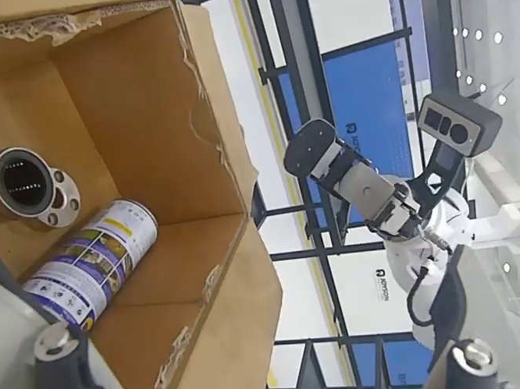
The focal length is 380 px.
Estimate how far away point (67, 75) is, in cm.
38.4
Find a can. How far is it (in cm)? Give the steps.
Location: (96, 263)
Opposite edges: (66, 239), (124, 282)
Apparent size = sqrt((124 - 66)**2 + (282 - 239)**2) = 72 px
Actual size ~ 6.4 cm
Depth = focal length * actual size / apparent size = 380 * 6.4 / 72 = 33.8 cm
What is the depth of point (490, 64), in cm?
542.9
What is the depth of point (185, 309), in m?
0.323
